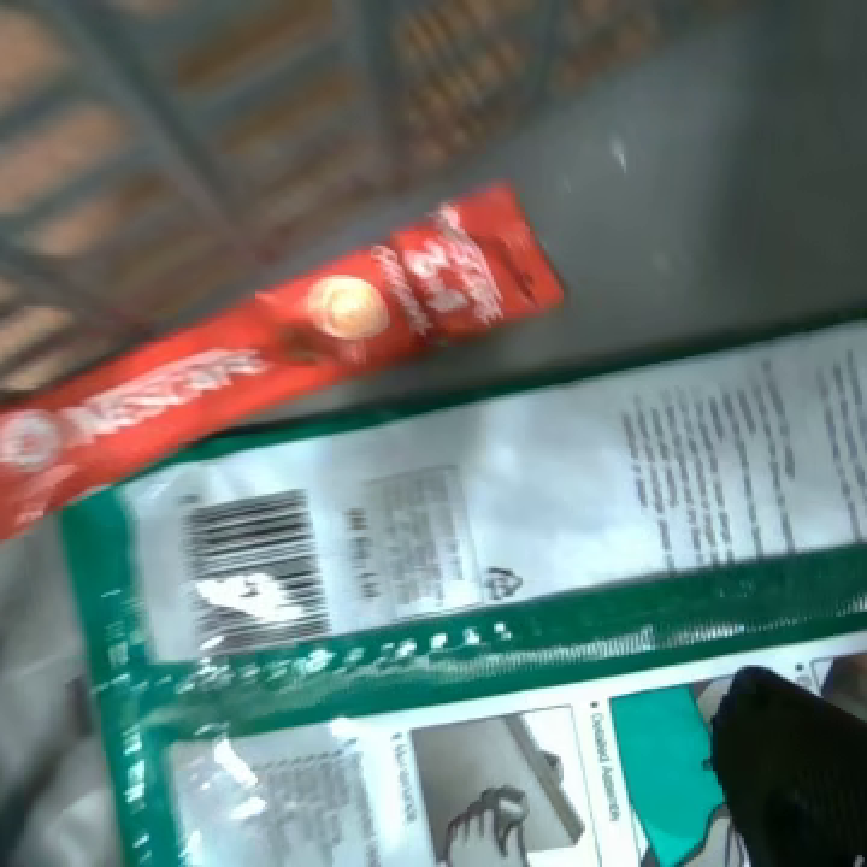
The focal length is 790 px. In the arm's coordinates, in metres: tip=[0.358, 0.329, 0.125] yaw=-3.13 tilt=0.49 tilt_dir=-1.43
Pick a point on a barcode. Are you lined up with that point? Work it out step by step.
Barcode: pixel (261, 600)
Going straight down, the gripper lands at: (360, 581)
Error right in the image ≈ -0.025 m
Error up in the image ≈ -0.006 m
Image right, in the arm's axes = (cos(yaw), sin(yaw)) = (cos(-3.13), sin(-3.13)) = (-1.000, -0.012)
Image up, in the arm's axes = (-sin(yaw), cos(yaw)) = (0.012, -1.000)
Move = error right × image right + error up × image up = -0.025 × (-1.000, -0.012) + (-0.006) × (0.012, -1.000) = (0.025, 0.006) m
Goal = tip + move = (0.358, 0.329) + (0.025, 0.006) = (0.383, 0.335) m
Length of the move = √(0.025² + 0.006²) = 0.026 m
Lined up (within 0.02 m)? 0.026 ≥ 0.02, so no
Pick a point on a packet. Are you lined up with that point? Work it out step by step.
Packet: pixel (425, 290)
Going straight down, the gripper lands at: (360, 581)
Error right in the image ≈ 0.015 m
Error up in the image ≈ 0.073 m
Image right, in the arm's axes = (cos(yaw), sin(yaw)) = (cos(-3.13), sin(-3.13)) = (-1.000, -0.012)
Image up, in the arm's axes = (-sin(yaw), cos(yaw)) = (0.012, -1.000)
Move = error right × image right + error up × image up = 0.015 × (-1.000, -0.012) + 0.073 × (0.012, -1.000) = (-0.014, -0.073) m
Goal = tip + move = (0.358, 0.329) + (-0.014, -0.073) = (0.344, 0.256) m
Length of the move = √((-0.014)² + (-0.073)²) = 0.074 m
Lined up (within 0.02 m)? 0.074 ≥ 0.02, so no
